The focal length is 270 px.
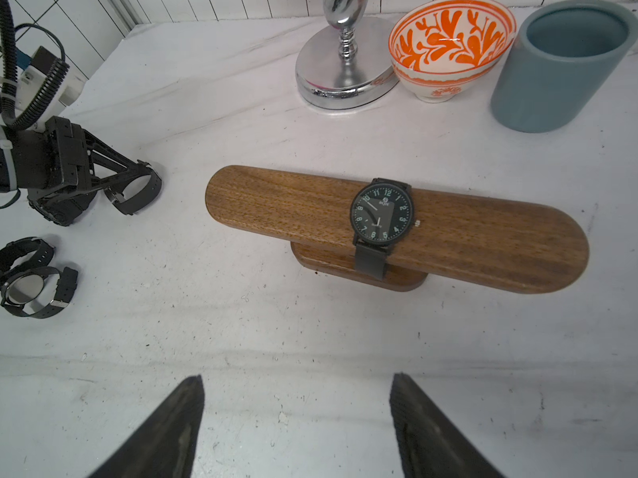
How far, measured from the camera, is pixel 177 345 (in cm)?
27.8

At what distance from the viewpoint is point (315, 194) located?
0.764 feet

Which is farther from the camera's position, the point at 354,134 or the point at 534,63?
the point at 354,134

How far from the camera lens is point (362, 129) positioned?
0.368 meters

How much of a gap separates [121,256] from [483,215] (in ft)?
1.369

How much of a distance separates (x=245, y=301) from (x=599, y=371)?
29.6cm

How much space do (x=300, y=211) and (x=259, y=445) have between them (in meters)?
0.190

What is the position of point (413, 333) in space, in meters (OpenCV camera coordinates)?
(0.082, 0.079, 0.248)

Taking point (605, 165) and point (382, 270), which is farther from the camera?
point (605, 165)

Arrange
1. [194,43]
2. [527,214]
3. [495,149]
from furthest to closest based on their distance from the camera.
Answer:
1. [194,43]
2. [495,149]
3. [527,214]

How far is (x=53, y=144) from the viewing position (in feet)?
0.862

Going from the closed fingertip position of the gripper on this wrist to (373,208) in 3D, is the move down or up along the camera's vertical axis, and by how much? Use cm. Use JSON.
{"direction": "up", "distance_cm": 7.2}

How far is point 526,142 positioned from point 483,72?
8.5cm

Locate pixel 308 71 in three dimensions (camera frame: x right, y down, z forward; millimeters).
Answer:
(-18, -242, 414)

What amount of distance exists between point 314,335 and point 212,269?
0.145 m

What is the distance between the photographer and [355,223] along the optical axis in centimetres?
20.6

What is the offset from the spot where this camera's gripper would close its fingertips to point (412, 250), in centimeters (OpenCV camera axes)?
(7.3, -4.3, 9.9)

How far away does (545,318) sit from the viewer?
238 millimetres

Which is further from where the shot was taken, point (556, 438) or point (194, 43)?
point (194, 43)

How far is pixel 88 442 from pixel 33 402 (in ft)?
0.326

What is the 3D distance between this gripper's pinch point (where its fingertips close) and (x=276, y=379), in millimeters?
172

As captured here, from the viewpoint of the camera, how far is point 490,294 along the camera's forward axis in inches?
9.93

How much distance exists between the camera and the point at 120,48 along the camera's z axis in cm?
64.5

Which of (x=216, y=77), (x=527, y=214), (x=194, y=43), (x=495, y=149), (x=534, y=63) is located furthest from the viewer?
(x=194, y=43)

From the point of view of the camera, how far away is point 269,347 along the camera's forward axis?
261 millimetres

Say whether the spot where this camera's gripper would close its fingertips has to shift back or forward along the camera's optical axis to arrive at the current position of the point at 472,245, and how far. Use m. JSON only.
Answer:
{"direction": "forward", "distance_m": 0.093}

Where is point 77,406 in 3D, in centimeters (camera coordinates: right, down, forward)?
(-26.0, 16.9, 26.4)
